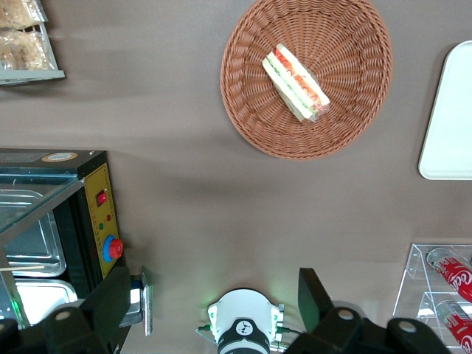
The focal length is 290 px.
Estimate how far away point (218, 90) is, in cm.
55.7
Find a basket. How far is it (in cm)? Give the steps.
Location: (346, 44)
Edge pixels: (220, 80), (390, 80)
Size in the image = 390 - 220 = 170 px
Real size ≈ 29.2 cm
Depth = focal length · real size / size in the image = 290 · 29.2 / 170 = 49.8 cm
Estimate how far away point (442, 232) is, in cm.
66.3
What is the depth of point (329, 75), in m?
0.527
